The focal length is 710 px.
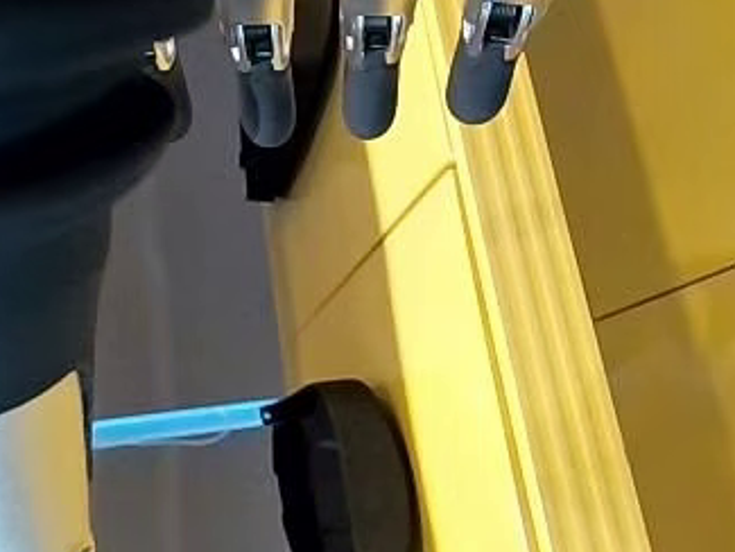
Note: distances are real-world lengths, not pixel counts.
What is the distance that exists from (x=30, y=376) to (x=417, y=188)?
27.5 centimetres

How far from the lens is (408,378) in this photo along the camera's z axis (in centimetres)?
37.0

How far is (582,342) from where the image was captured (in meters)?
0.292

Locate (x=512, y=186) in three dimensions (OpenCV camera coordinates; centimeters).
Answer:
(5.9, -3.7, 29.5)

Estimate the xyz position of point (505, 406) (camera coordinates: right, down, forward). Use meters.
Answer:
(0.053, 0.050, 0.285)

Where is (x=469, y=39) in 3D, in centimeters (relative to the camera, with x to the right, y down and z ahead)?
(2.1, -5.0, 15.2)

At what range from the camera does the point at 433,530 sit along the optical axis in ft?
1.180

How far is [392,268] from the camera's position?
375 millimetres

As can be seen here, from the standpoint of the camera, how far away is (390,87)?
176 mm

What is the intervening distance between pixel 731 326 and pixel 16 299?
0.660 m

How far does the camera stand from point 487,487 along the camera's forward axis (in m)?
0.301

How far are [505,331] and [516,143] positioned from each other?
8.0cm

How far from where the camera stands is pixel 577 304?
295mm

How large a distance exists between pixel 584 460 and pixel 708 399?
0.447 meters

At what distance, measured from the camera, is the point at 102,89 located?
0.196 feet

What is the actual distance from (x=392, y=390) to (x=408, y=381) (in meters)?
0.025

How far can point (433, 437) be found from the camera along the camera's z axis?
1.143 ft

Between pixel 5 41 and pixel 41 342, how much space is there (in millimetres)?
32
